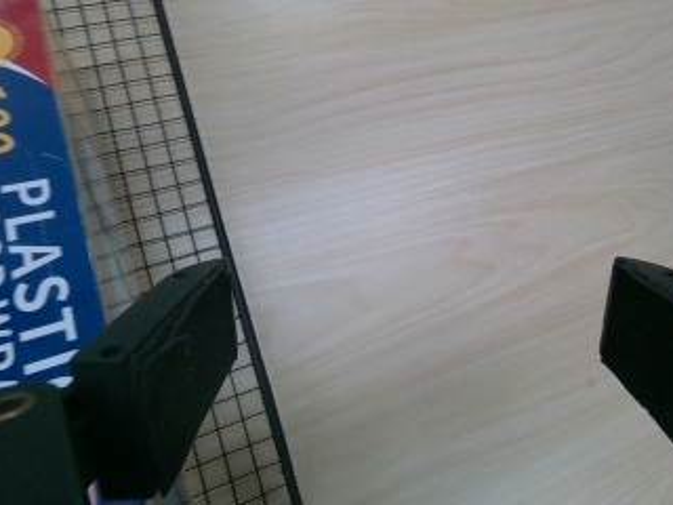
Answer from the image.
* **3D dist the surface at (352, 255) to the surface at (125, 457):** 20.2cm
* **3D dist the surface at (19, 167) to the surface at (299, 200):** 13.2cm
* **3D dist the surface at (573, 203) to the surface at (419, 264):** 11.8cm
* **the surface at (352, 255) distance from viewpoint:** 26.4cm
